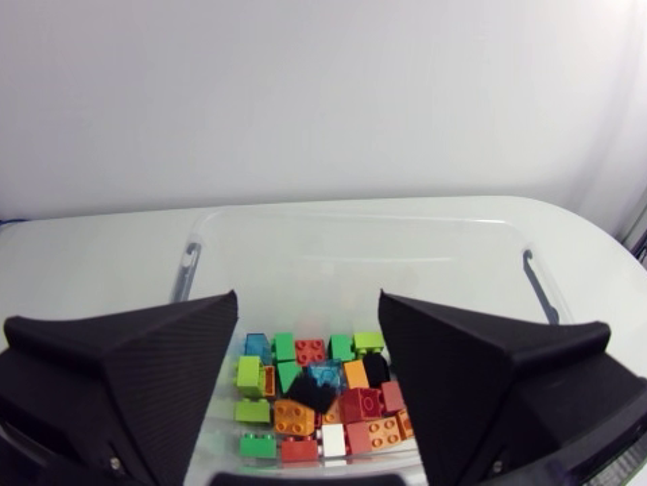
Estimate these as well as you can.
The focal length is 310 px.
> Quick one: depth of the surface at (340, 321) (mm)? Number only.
305
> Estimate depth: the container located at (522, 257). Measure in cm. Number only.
23
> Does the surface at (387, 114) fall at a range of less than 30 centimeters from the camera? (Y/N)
N
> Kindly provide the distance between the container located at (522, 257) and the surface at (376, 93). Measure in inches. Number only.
12
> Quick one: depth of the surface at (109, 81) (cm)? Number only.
30
